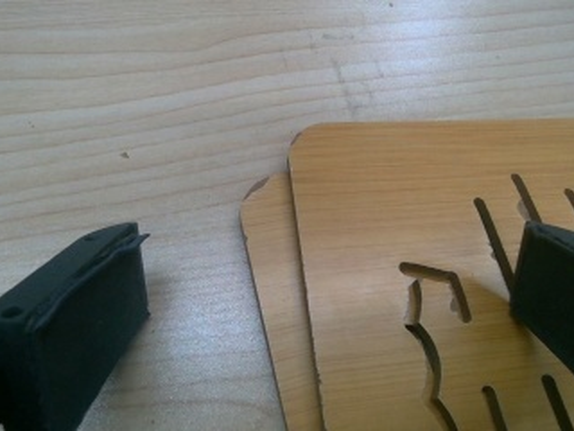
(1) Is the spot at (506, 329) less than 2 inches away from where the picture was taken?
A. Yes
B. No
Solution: B. No
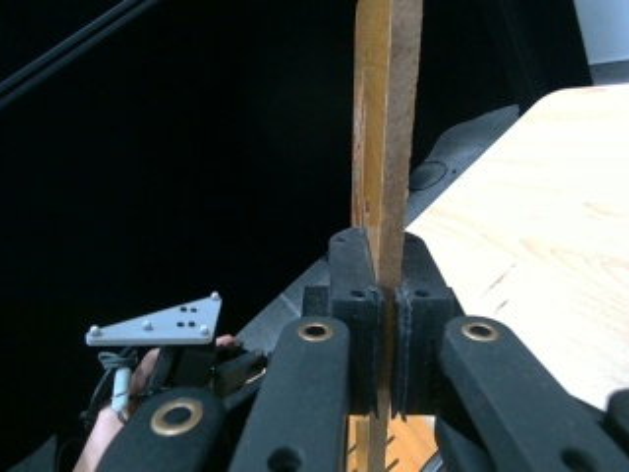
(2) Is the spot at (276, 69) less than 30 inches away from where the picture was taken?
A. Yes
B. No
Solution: B. No
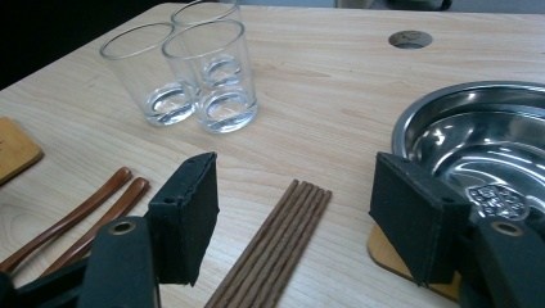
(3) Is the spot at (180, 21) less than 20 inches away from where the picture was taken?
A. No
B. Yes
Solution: B. Yes
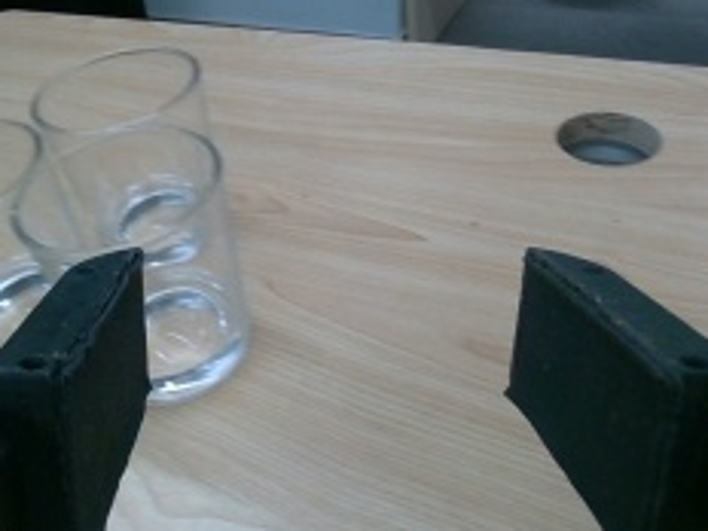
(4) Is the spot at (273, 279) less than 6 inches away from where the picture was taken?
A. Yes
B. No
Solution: B. No
